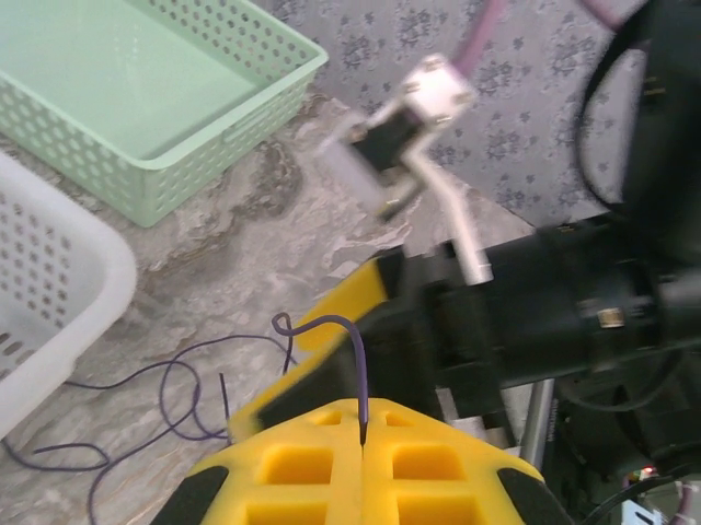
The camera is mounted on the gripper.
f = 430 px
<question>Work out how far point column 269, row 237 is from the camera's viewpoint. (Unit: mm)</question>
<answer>Roughly 385 mm from the viewpoint.</answer>
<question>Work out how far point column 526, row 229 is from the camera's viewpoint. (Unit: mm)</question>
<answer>Roughly 534 mm from the viewpoint.</answer>
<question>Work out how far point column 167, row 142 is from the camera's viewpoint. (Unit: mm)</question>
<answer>Roughly 401 mm from the viewpoint.</answer>
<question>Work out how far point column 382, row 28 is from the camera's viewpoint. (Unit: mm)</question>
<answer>Roughly 538 mm from the viewpoint.</answer>
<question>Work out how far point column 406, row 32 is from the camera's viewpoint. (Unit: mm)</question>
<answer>Roughly 528 mm from the viewpoint.</answer>
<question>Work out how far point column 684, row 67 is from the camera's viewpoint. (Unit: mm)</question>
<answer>Roughly 92 mm from the viewpoint.</answer>
